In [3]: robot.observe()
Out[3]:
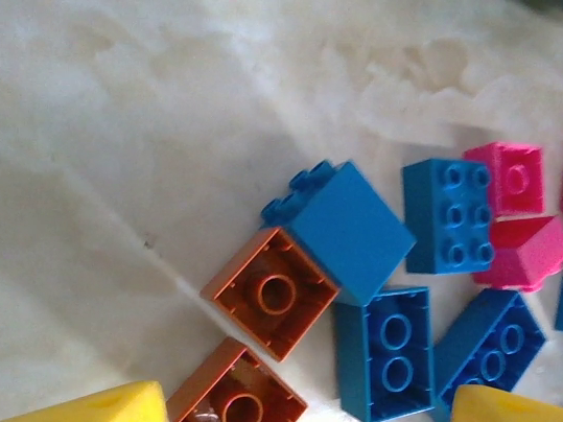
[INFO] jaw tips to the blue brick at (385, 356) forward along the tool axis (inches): 2.1
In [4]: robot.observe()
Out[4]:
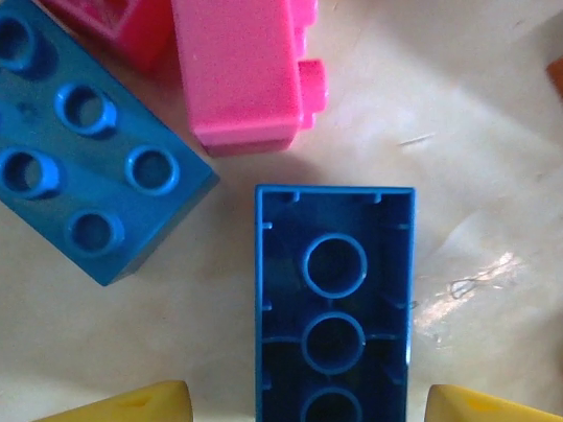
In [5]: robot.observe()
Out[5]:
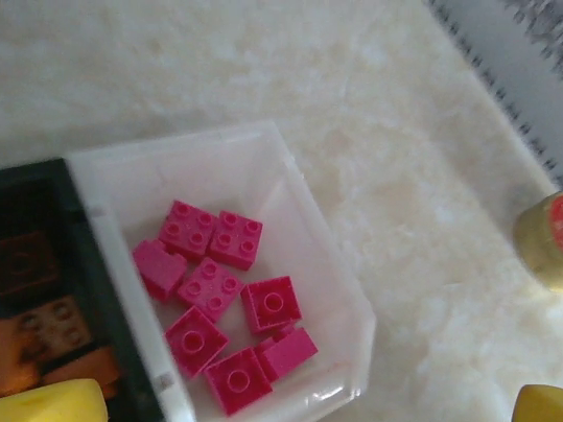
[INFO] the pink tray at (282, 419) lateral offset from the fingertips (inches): 0.6 to the left
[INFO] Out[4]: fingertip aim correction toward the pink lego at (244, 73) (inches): 0.4 to the left, 2.7 up
